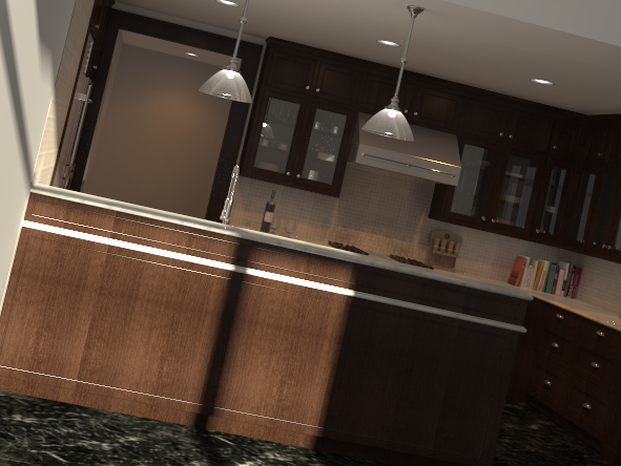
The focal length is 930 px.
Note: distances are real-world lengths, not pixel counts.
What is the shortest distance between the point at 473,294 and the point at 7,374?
2.57 metres

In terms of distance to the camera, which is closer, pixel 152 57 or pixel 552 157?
pixel 552 157

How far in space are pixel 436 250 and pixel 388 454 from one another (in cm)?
346

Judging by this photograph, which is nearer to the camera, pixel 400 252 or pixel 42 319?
pixel 42 319

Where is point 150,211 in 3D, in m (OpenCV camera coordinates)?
(-0.86, -0.12, 5.02)

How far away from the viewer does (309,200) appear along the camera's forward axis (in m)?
8.51

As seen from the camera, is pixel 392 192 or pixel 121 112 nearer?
pixel 392 192

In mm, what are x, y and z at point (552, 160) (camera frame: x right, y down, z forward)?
(2211, -675, 8593)

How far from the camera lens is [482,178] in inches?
334

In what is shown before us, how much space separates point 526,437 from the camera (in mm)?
6974

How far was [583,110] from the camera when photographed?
27.5 ft

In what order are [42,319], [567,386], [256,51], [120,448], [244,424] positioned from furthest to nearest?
[256,51]
[567,386]
[244,424]
[42,319]
[120,448]

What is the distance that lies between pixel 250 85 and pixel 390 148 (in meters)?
1.40

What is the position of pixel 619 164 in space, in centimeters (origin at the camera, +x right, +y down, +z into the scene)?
(261, -59, 795)

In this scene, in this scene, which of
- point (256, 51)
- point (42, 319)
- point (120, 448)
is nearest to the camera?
point (120, 448)

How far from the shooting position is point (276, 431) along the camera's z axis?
532 cm

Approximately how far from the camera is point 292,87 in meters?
8.08

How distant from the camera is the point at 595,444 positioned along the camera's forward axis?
7140mm

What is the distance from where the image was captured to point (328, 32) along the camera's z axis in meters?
7.05

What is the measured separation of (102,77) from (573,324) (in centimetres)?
446

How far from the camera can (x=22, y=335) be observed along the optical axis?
16.2ft

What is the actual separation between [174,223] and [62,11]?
1.32 metres

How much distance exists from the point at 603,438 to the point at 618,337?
711mm
